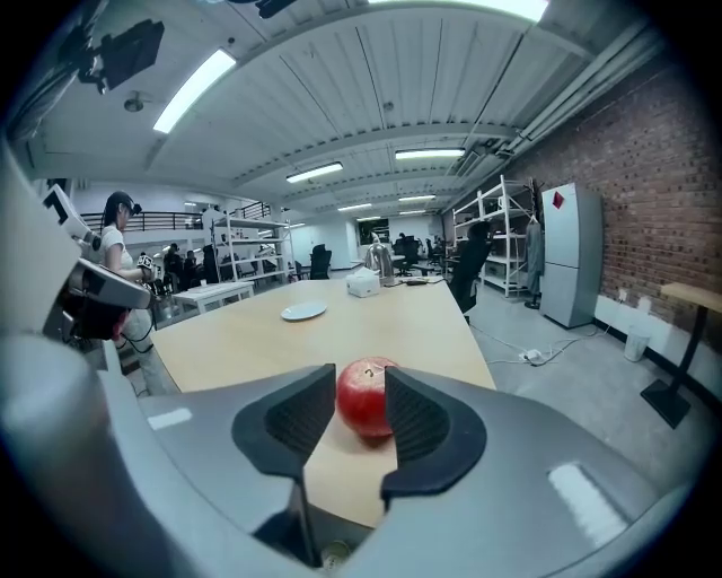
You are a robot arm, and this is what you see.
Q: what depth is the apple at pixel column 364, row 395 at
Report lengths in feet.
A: approximately 0.4 feet
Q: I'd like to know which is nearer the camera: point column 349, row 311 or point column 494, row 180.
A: point column 349, row 311
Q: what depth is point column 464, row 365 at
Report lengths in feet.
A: approximately 0.8 feet
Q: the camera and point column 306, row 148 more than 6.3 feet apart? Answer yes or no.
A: yes
